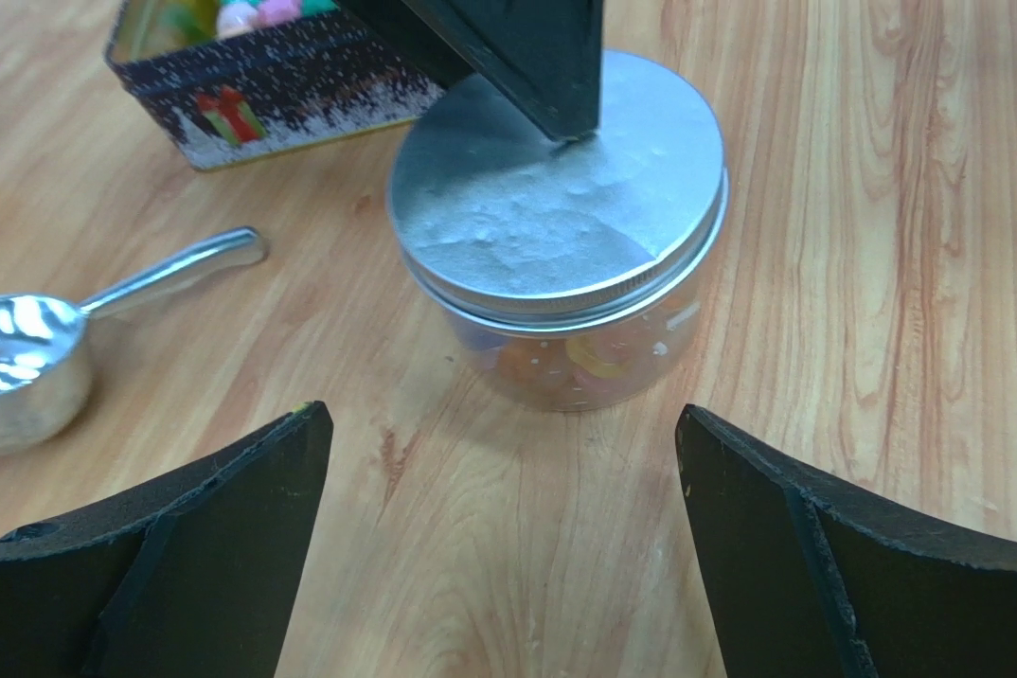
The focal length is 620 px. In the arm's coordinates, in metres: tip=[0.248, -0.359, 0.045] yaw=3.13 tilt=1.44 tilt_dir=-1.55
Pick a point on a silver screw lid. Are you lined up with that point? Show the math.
Silver screw lid: at (560, 187)
Going straight down, the gripper lands at: (530, 476)
Offset right in the picture: about 0.020 m
Offset up in the picture: about 0.045 m
Picture right, in the arm's axes = (cos(yaw), sin(yaw)) = (cos(3.13), sin(3.13)) = (-1.000, 0.012)
Picture up, in the arm's axes = (-sin(yaw), cos(yaw)) = (-0.012, -1.000)
Move = offset right * picture right + offset up * picture up = 0.020 * (-1.000, 0.012) + 0.045 * (-0.012, -1.000) = (-0.021, -0.045) m
Target = tip + move = (0.248, -0.359) + (-0.021, -0.045) = (0.227, -0.404) m
Length of the move = sqrt((-0.021)^2 + (-0.045)^2) = 0.050 m
Lined up (within 0.02 m)? 0.050 >= 0.02, so no
